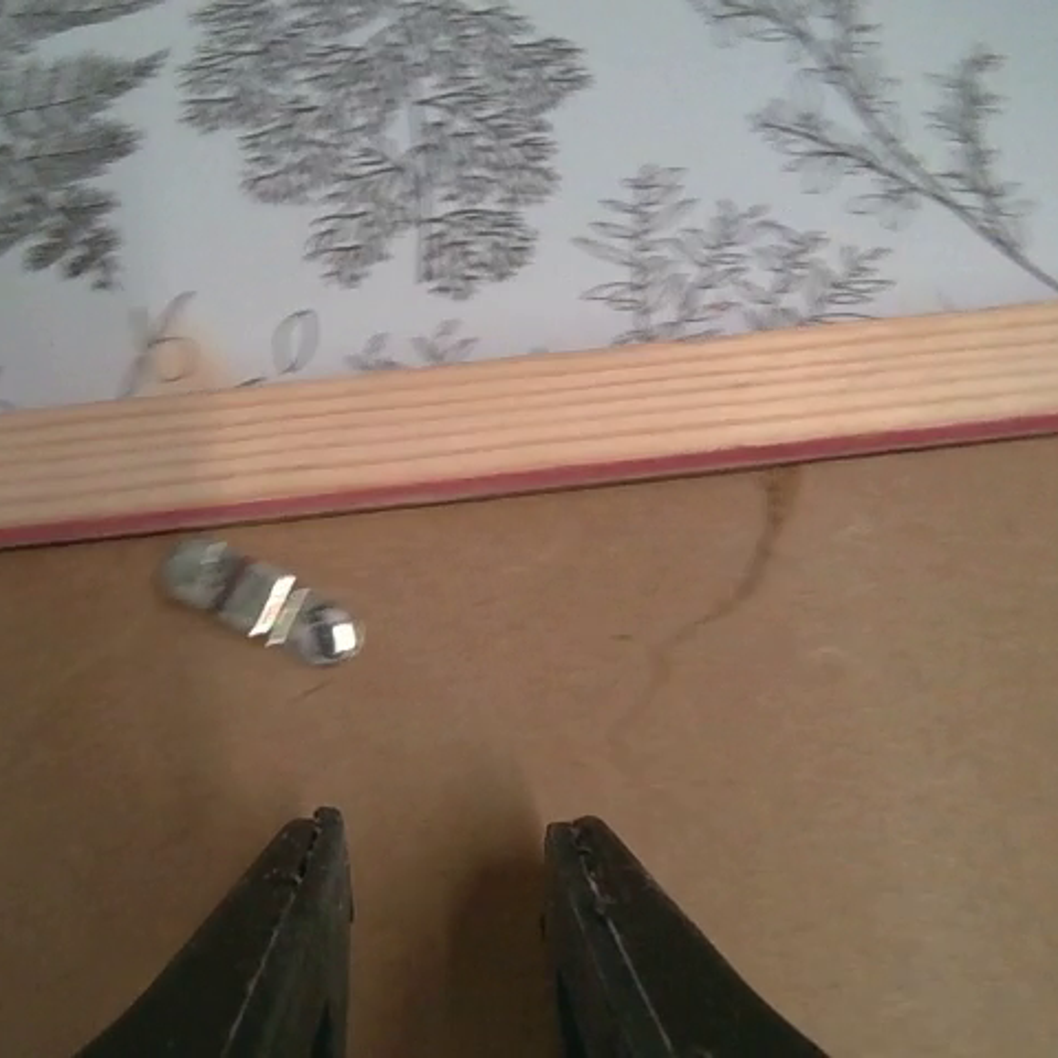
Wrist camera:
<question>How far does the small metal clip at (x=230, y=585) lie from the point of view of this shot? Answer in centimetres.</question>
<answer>Maybe 11.4 cm.</answer>
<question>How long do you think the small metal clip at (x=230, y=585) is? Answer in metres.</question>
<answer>Around 0.025 m, longest side.</answer>
